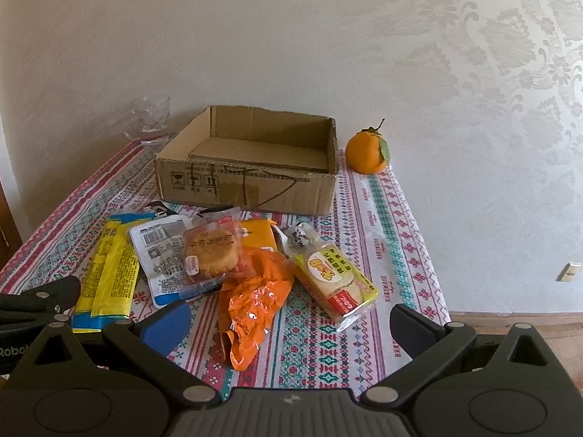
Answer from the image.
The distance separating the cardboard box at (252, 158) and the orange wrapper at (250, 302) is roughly 345 millimetres.
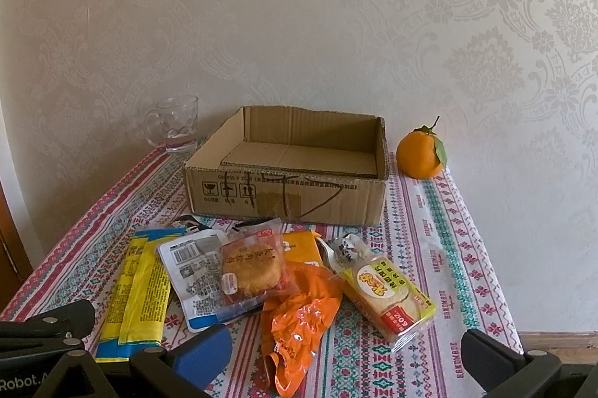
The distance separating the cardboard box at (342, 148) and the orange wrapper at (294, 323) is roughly 419 millimetres.
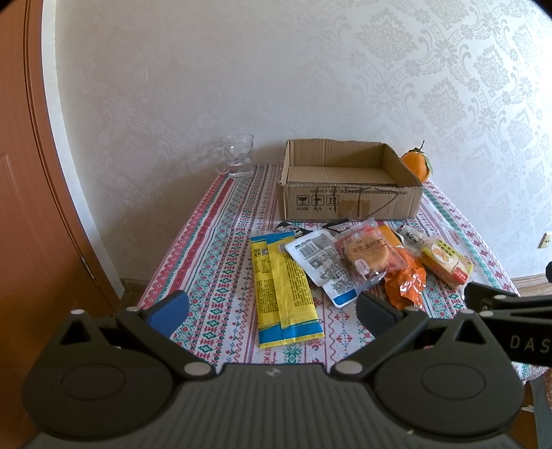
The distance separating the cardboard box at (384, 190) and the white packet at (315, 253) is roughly 164 millimetres.
